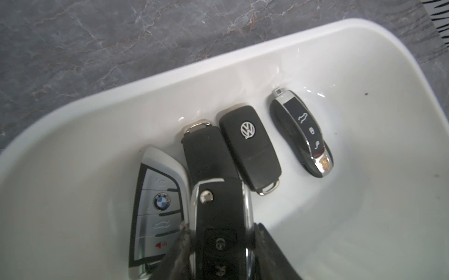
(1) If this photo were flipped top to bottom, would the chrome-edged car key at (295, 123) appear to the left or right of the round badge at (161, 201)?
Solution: right
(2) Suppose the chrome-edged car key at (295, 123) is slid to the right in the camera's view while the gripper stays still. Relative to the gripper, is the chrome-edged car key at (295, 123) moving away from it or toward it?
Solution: away from it
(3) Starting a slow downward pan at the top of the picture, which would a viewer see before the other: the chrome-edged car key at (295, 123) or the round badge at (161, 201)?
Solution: the chrome-edged car key
